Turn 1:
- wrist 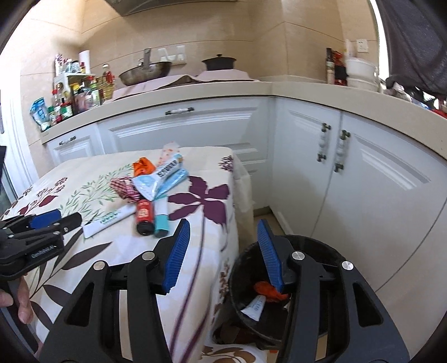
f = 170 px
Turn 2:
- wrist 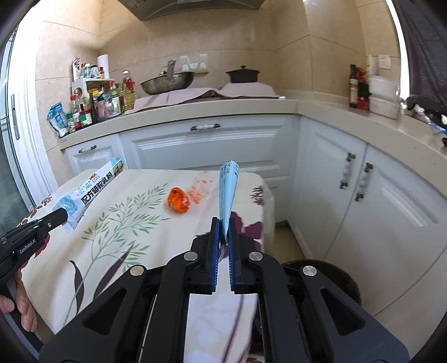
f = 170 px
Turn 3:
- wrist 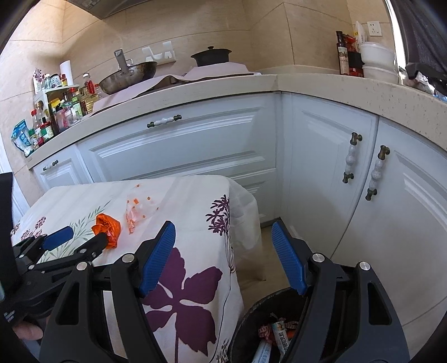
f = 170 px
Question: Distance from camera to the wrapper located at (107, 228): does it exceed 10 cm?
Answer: Yep.

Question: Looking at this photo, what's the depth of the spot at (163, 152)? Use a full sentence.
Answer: The distance from the camera to the spot at (163, 152) is 57.6 cm.

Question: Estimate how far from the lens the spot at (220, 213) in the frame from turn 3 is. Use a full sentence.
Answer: In camera coordinates, the spot at (220, 213) in the frame from turn 3 has a depth of 23.5 cm.

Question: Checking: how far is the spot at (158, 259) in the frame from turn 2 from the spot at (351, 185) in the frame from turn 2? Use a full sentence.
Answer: The distance of the spot at (158, 259) in the frame from turn 2 from the spot at (351, 185) in the frame from turn 2 is about 52.9 cm.

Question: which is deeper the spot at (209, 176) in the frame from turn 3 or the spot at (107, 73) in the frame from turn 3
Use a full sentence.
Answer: Between the spot at (209, 176) in the frame from turn 3 and the spot at (107, 73) in the frame from turn 3, the object deeper in the scene is the spot at (107, 73) in the frame from turn 3.

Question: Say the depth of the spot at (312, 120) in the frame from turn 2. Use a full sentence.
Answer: Seen from the camera, the spot at (312, 120) in the frame from turn 2 lies at a depth of 58.2 cm.

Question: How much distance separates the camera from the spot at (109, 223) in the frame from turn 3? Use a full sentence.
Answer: The spot at (109, 223) in the frame from turn 3 appears at a camera distance of 19.8 cm.

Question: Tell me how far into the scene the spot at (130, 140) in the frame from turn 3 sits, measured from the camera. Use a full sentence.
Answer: From the lens, the spot at (130, 140) in the frame from turn 3 is about 53.0 cm away.

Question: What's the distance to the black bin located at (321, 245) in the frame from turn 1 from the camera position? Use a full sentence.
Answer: The z-distance from the camera to the black bin located at (321, 245) in the frame from turn 1 is 34.6 cm.

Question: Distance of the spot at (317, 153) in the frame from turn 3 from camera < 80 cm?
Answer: Yep.

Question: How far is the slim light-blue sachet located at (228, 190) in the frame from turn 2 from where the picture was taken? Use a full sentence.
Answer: In camera coordinates, the slim light-blue sachet located at (228, 190) in the frame from turn 2 has a depth of 13.4 cm.

